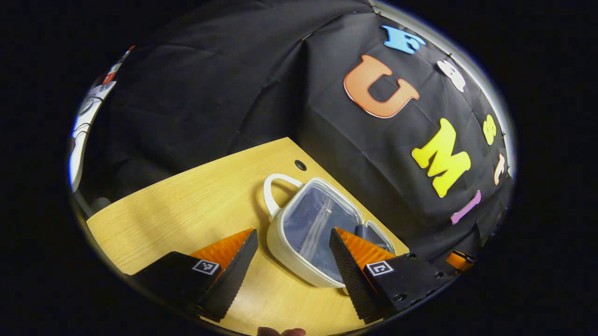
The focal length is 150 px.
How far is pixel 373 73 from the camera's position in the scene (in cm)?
42.5

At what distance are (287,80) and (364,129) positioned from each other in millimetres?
398

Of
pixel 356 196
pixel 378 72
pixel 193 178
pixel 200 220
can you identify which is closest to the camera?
pixel 200 220

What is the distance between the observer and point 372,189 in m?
0.608

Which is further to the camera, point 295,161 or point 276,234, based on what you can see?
point 295,161

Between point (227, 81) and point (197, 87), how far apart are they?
11.5 centimetres

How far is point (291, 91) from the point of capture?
540mm

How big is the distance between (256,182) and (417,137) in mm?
644

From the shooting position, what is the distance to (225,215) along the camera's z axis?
18.4 cm

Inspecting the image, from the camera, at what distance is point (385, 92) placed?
0.446 meters

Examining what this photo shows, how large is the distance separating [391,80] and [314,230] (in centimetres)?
67.5

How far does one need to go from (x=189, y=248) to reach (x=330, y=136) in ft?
1.941

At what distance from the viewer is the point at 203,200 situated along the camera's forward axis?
17.4cm

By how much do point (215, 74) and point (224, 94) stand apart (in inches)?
4.41

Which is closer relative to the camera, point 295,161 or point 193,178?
point 193,178

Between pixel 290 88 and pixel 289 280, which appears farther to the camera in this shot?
pixel 290 88

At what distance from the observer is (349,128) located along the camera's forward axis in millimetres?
543

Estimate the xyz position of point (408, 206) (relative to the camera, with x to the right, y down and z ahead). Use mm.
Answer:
(557, 210, 573)

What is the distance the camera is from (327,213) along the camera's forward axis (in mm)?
306

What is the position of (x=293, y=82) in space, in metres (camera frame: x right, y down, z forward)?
(-0.019, -0.414, 0.520)

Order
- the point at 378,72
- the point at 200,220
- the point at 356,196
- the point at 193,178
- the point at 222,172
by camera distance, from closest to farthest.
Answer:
the point at 200,220, the point at 193,178, the point at 222,172, the point at 378,72, the point at 356,196

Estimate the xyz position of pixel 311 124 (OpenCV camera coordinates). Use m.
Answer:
(0.055, -0.210, 0.580)

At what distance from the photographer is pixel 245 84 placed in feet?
1.512
